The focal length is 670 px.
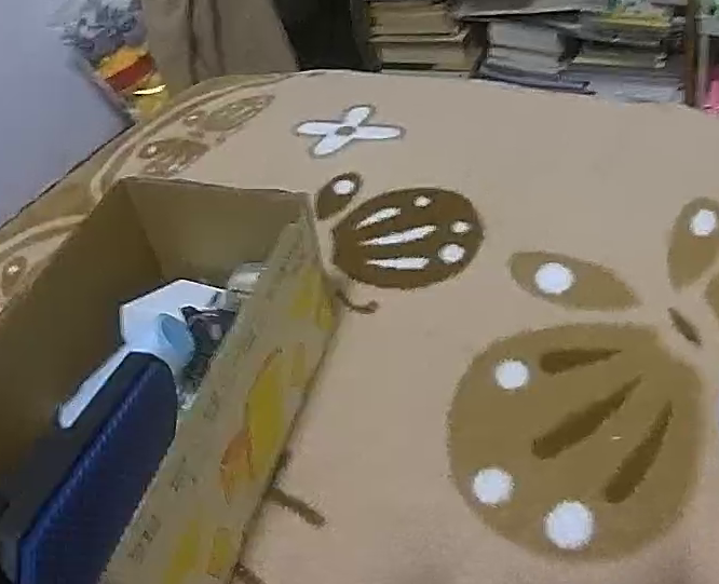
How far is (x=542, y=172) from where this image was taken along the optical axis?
0.541 meters

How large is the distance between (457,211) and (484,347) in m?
0.141

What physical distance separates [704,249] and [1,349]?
467 millimetres

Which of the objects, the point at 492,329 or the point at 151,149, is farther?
the point at 151,149

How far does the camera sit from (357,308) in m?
0.471

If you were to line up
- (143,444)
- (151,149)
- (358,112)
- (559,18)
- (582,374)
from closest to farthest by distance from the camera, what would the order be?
(143,444)
(582,374)
(358,112)
(151,149)
(559,18)

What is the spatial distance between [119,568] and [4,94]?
1.358 metres

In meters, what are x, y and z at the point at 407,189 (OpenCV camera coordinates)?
(0.040, -0.086, 0.555)

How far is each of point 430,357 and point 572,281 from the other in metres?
0.114

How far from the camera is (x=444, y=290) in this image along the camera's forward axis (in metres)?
0.463

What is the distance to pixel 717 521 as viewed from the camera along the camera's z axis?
29.8 centimetres

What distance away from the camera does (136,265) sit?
0.465 meters

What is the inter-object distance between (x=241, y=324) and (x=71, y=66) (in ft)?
4.423

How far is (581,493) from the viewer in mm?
337

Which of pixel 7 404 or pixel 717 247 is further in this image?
pixel 717 247

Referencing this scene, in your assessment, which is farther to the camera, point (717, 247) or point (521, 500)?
point (717, 247)

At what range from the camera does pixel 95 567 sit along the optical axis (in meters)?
0.086

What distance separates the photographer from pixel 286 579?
33.5 centimetres

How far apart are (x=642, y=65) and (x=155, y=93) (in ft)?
3.453

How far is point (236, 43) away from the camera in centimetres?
137.2

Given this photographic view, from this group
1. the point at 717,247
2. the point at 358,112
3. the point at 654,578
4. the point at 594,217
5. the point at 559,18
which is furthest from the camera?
the point at 559,18

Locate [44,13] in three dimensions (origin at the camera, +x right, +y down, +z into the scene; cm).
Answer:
(-73.5, -58.7, 129.4)

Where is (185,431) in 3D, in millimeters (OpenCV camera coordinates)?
(-77, 63, 283)
